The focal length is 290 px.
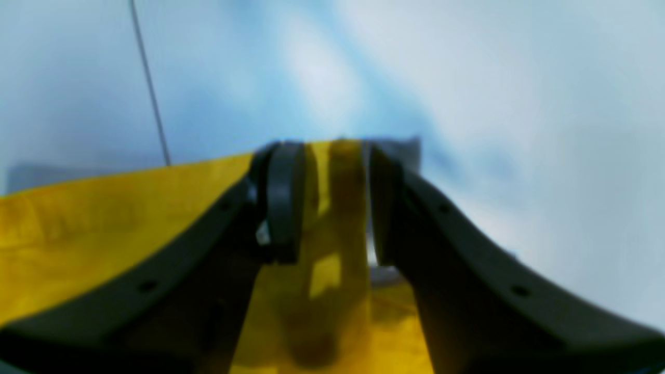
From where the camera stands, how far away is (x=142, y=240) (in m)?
0.120

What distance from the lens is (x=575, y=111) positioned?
11.0cm

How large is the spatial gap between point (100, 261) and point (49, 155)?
5.4 cm

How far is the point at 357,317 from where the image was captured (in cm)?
12.2

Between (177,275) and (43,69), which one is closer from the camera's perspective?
(177,275)

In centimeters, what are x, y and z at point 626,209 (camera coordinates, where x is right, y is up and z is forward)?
(12.4, -0.9, 11.8)

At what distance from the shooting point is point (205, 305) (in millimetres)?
67

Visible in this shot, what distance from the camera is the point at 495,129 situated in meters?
0.114

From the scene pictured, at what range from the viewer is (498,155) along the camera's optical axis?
0.116m

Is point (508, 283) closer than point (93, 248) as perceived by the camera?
Yes

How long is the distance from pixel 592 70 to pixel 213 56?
0.146 meters

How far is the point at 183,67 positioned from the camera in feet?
0.377

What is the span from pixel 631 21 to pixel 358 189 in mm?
117

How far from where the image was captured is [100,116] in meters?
0.122

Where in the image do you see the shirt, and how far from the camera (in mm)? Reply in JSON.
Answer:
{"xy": [104, 218], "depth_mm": 120}

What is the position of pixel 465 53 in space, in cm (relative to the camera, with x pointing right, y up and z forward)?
(5.0, 5.1, 10.8)

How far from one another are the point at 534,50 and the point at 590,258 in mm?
94
